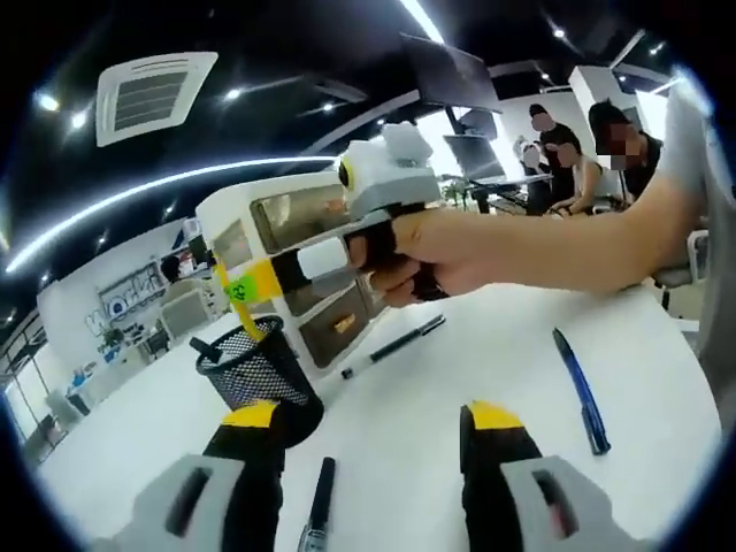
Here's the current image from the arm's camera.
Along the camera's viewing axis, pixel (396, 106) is 326 cm out.
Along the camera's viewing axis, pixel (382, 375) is 24 cm out.
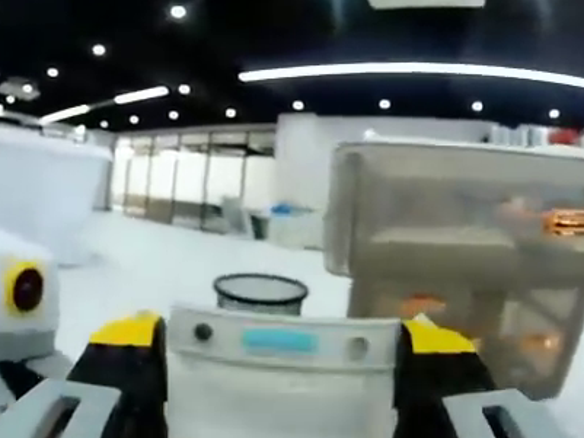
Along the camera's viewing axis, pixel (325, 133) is 522 cm out.
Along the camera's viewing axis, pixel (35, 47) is 265 cm out.
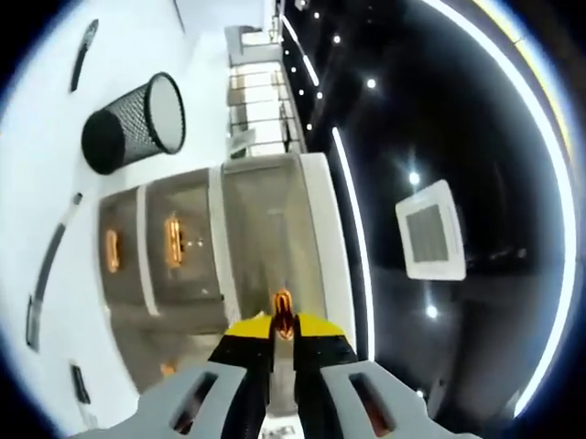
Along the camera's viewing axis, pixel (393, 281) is 269 cm out.
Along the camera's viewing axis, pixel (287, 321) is 11 cm out.
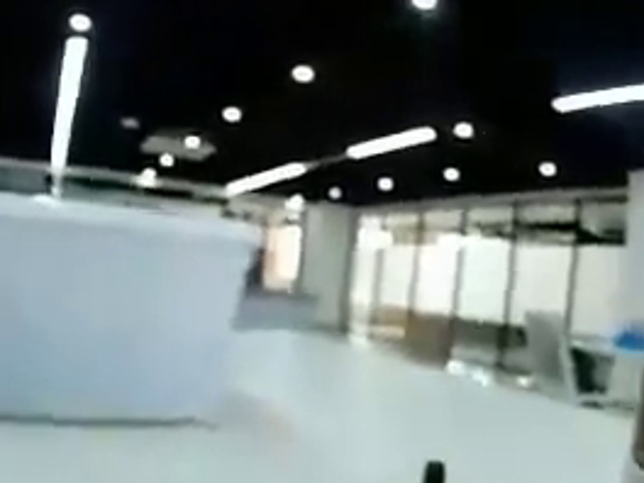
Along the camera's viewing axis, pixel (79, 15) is 323 cm out.
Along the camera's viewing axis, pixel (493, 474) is 50 cm out.
